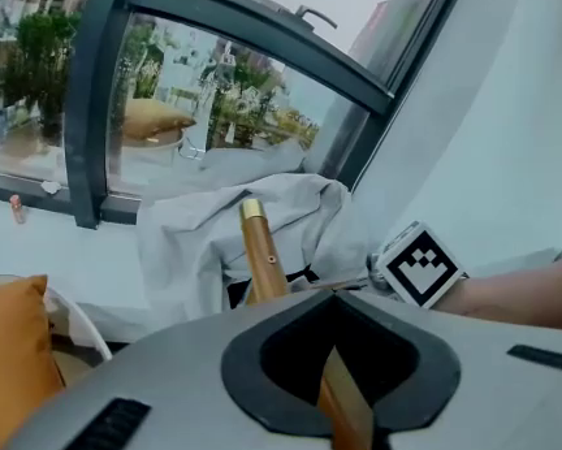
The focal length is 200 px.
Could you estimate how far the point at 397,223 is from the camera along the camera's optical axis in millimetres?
584

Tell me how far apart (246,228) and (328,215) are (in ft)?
1.422

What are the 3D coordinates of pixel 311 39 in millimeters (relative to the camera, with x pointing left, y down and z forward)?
(-55, -485, 379)

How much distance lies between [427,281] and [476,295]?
6.0 centimetres

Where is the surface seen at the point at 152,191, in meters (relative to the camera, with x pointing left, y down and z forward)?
(0.460, -0.104, 0.664)

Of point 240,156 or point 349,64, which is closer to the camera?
point 349,64

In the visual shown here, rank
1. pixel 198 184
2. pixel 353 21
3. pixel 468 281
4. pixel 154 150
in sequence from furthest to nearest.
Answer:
1. pixel 154 150
2. pixel 198 184
3. pixel 353 21
4. pixel 468 281

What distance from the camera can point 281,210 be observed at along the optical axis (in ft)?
1.962

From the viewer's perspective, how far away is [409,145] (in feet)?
1.723

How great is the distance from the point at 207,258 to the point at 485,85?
2.989 ft

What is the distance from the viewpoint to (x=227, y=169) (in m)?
0.765

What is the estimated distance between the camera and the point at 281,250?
54.1 centimetres

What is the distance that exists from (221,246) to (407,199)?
574mm

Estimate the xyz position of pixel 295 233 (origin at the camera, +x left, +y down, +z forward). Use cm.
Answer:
(-4.1, 2.4, 55.7)

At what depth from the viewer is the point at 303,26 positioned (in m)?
0.369

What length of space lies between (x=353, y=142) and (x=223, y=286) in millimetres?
710

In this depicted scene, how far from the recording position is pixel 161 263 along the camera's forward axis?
526 millimetres

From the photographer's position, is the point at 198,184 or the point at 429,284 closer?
the point at 429,284

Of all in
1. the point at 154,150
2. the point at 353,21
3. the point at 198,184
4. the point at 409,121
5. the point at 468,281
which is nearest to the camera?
the point at 468,281

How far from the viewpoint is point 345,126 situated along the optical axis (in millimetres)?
768

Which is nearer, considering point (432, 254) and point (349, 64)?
point (432, 254)

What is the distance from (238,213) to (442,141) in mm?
655

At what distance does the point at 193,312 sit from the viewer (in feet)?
1.562
